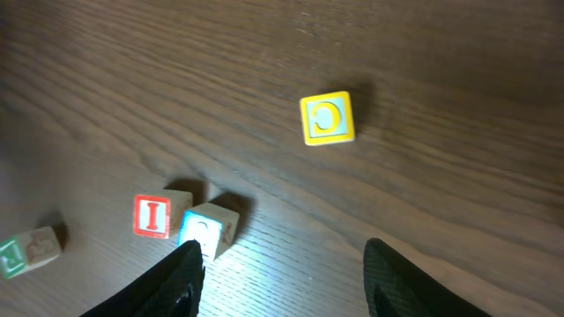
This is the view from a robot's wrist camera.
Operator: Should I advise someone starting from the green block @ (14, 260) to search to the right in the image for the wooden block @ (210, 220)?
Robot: yes
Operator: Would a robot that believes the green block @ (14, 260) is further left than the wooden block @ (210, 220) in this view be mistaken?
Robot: no
